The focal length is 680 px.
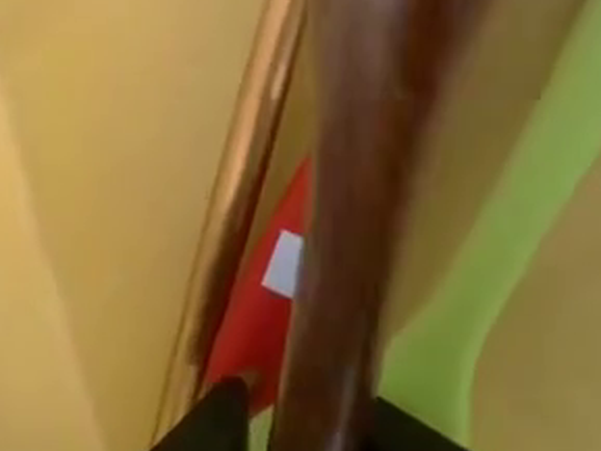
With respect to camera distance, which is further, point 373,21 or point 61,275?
point 61,275

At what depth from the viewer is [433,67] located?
95mm

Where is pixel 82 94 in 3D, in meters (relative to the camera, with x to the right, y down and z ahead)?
(-0.038, -0.023, 0.115)

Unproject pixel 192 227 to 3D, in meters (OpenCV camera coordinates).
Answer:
(-0.019, 0.000, 0.116)

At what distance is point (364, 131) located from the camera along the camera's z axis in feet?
0.309

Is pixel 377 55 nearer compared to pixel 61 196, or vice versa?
pixel 377 55

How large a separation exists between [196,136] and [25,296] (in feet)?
0.143

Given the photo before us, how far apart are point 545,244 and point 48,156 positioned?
0.085m

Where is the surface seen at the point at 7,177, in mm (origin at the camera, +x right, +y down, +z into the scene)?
(-53, -9, 117)

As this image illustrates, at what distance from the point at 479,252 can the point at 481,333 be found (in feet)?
0.046

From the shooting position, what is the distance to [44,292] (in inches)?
4.67

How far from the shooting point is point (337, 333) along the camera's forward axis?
9.1cm

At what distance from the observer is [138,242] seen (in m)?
0.117

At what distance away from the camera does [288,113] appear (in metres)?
0.109

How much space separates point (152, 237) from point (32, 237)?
2.3 centimetres

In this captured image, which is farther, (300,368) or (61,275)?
(61,275)

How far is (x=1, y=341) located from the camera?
4.69 inches

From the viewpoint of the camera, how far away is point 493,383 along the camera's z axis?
11.7cm

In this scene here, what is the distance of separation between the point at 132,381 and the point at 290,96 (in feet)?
0.189

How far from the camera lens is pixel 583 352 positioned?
116 millimetres

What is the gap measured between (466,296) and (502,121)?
0.092 feet
